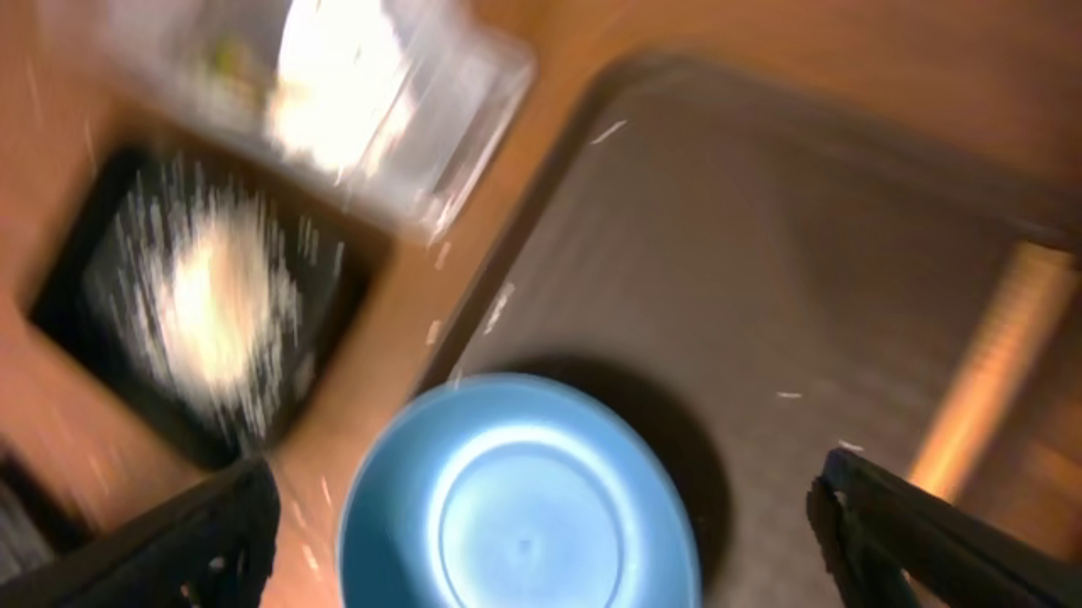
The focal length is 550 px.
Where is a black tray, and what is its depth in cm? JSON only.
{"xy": [737, 276], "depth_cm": 32.6}
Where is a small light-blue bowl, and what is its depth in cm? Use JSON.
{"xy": [513, 512], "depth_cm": 34.1}
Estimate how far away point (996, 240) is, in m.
0.291
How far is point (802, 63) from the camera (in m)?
0.336
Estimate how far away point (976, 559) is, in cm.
6.3
